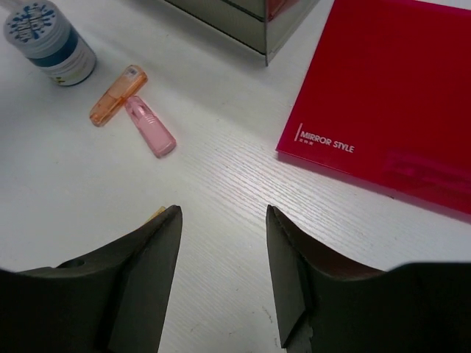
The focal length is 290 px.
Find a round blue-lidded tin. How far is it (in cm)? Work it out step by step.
Location: (37, 29)
Edge pixels: (33, 63), (69, 23)
Size in the image = √((69 − 33)² + (63 − 23)²) = 54 px
Real size ≈ 6.1 cm
Depth = focal length × real size ÷ size in the image = 290 × 6.1 ÷ 54 = 32.8 cm
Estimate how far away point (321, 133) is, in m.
0.290
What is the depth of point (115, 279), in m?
0.071
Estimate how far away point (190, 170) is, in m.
0.308
